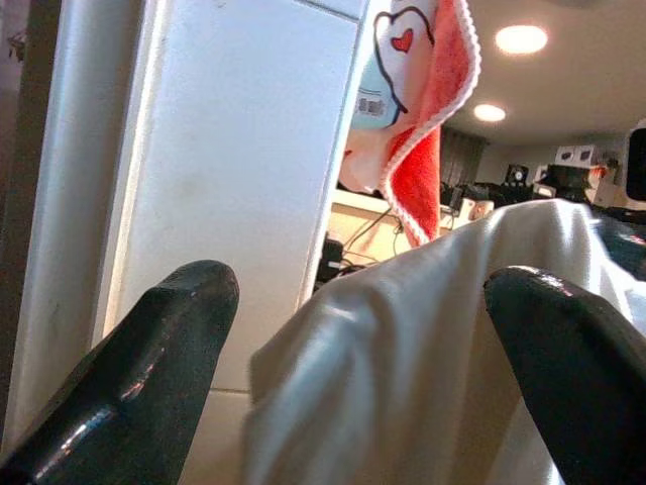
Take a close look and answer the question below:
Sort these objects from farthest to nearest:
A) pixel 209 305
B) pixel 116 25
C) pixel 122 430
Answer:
pixel 116 25
pixel 209 305
pixel 122 430

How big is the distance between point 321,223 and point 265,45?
13.6cm

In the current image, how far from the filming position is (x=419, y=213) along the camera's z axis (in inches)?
18.06

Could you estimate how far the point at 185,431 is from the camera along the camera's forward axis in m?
0.076

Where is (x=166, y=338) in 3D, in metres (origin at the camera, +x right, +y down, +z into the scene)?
(-0.026, 0.015, 0.066)

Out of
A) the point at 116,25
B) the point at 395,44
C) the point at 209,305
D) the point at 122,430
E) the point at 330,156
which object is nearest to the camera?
the point at 122,430

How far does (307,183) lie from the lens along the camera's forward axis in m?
0.319

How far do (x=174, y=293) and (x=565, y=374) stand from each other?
0.073 meters

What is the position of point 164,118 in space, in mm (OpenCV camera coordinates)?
(-110, -85, 278)

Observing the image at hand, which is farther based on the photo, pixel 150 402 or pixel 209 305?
pixel 209 305

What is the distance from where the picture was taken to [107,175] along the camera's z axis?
26.6cm

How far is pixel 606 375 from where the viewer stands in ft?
0.217

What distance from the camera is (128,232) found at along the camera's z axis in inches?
11.09

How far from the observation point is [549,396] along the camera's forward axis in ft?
0.259

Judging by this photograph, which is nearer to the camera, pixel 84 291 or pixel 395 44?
pixel 84 291

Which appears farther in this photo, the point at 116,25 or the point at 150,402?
the point at 116,25

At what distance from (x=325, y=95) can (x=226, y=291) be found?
24.9 centimetres

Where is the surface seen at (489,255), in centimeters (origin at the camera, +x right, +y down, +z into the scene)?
(5.4, 0.4, 13.7)

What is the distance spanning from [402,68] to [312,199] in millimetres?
170

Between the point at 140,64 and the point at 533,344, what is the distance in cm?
27.4

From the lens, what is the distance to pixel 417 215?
458 millimetres

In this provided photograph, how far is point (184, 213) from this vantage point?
0.296m

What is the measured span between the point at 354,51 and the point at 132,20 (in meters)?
0.152
